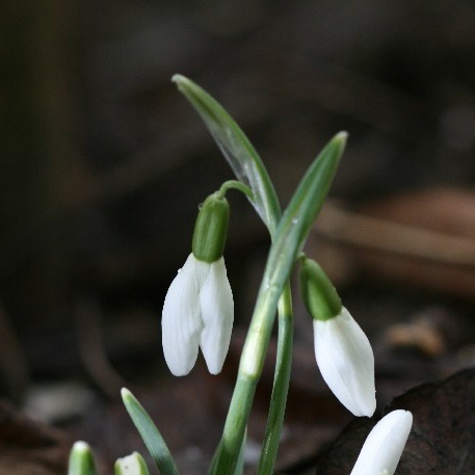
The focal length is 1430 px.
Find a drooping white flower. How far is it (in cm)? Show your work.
Location: (201, 296)
Edge pixels: (186, 373), (217, 192)
Apparent size = √((217 - 186)² + (373 - 192)²) = 184 px
Physical size ≈ 3.4 cm
Depth = focal length × physical size / apparent size = 1430 × 3.4 / 184 = 26.4 cm
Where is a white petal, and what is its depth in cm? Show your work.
Location: (183, 317)
Edge pixels: (176, 374), (191, 254)
Apparent size = √((191 - 176)² + (374 - 254)²) = 121 px
Physical size ≈ 2.2 cm
Depth = focal length × physical size / apparent size = 1430 × 2.2 / 121 = 26.0 cm
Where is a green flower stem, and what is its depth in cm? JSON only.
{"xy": [260, 474], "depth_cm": 27.1}
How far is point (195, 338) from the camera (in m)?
0.264
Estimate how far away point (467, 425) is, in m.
0.299
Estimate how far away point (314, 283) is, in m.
0.257
